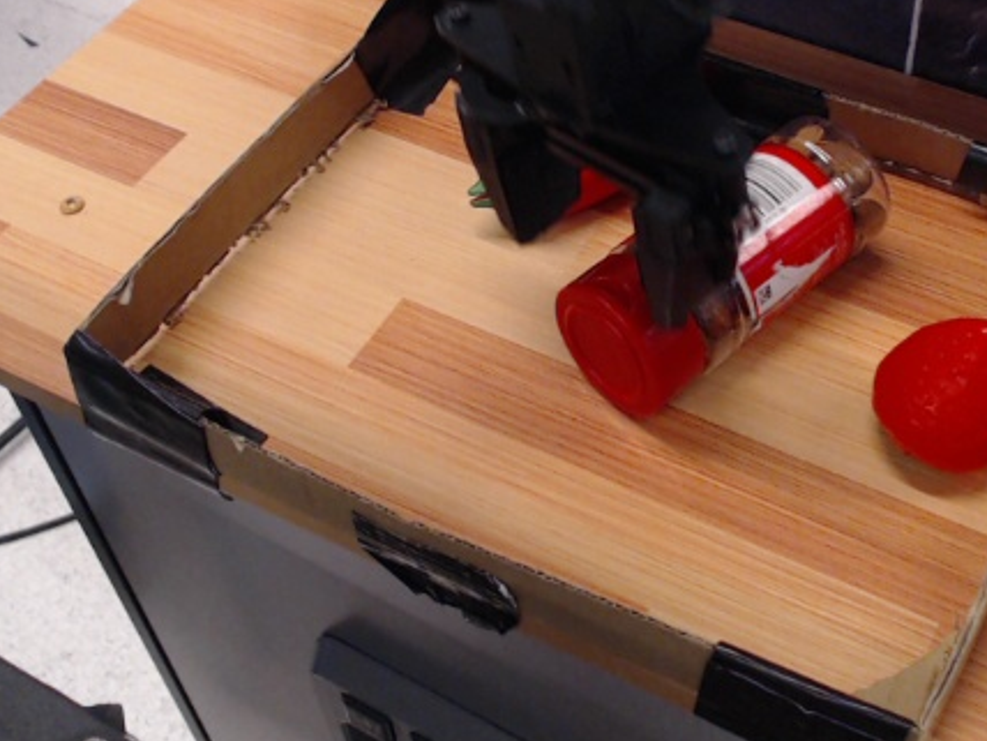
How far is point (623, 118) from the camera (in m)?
0.336
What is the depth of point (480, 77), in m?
0.374
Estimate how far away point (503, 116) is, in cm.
37.3
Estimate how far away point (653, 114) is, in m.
0.335
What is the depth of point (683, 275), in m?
0.347
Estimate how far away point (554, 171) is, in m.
0.400
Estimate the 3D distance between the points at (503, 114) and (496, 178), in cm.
2.1
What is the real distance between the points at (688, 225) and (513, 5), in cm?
6.6
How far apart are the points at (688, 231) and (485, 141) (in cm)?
6.9
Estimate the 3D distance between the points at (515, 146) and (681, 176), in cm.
6.5
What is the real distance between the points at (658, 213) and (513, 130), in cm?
6.3
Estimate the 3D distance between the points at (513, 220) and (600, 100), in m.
0.074
